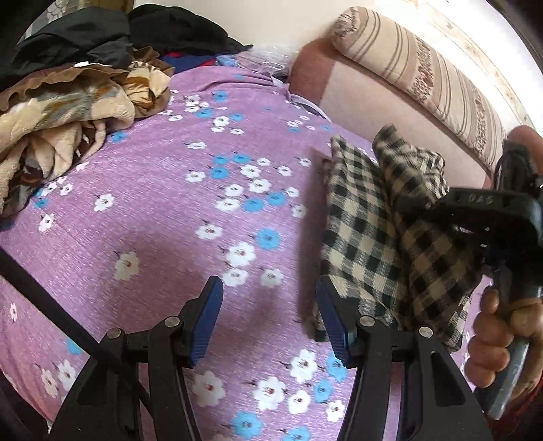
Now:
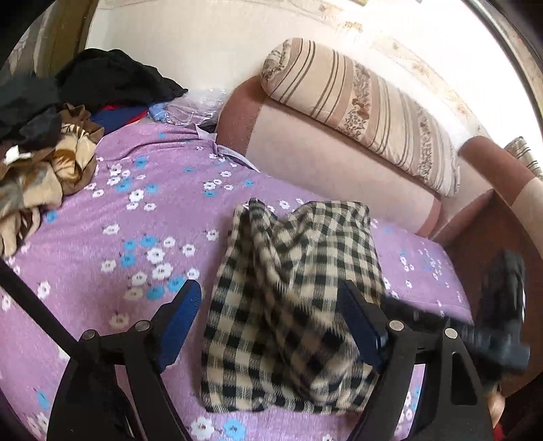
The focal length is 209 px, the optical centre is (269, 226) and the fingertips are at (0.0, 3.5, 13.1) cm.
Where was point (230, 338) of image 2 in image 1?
[348, 248]
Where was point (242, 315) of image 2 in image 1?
[360, 225]
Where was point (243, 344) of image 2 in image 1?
[360, 256]
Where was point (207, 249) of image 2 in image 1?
[303, 173]
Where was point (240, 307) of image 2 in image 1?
[358, 216]
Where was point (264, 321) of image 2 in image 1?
[383, 235]
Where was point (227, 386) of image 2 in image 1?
[350, 297]
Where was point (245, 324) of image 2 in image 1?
[362, 234]
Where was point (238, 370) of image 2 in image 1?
[357, 283]
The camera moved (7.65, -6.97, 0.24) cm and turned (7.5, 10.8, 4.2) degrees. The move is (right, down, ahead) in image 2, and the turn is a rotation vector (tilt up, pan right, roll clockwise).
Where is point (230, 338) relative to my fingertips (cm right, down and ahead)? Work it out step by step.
Same point in image 1: (348, 248)
Lens distortion: too large to triangulate
Depth ≈ 17.8 cm
Right of the camera ≈ -3.8 cm
Down from the camera ≈ 10.9 cm
Offset = (right, down, depth) − fingertips = (-3.8, 10.9, 17.8) − (0.0, 3.5, 13.1) = (-3.8, 7.4, 4.7) cm
Between the fingers? no
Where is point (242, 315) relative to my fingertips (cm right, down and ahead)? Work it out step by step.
Same point in image 1: (360, 225)
Lens distortion: too large to triangulate
Depth ≈ 19.3 cm
Right of the camera ≈ -2.7 cm
Down from the camera ≈ 8.9 cm
Offset = (right, down, depth) − fingertips = (-2.7, 8.9, 19.3) − (0.0, 3.5, 13.1) = (-2.7, 5.4, 6.2) cm
Between the fingers? no
